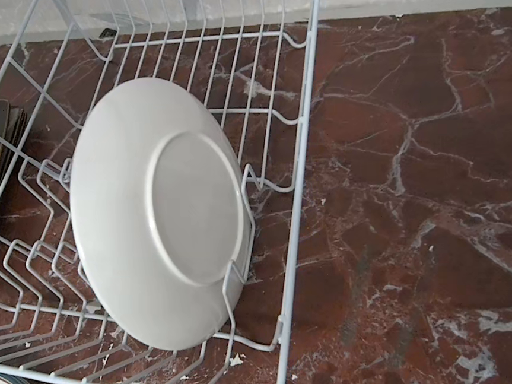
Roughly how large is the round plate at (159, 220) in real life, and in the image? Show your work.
Physical span ≈ 18.8 cm
Edges: (133, 80), (184, 347)
Span in the image = √((184 − 133)² + (347 − 80)²) = 272 px
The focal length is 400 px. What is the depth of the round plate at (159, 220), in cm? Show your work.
Distance from the camera = focal length × physical span / span in the image = 400 × 18.8 / 272 = 27.6 cm
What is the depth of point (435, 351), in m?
0.32
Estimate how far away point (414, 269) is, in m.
0.35
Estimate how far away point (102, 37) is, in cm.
60.2
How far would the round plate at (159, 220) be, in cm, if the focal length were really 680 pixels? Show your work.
Distance from the camera = focal length × physical span / span in the image = 680 × 18.8 / 272 = 47.0 cm
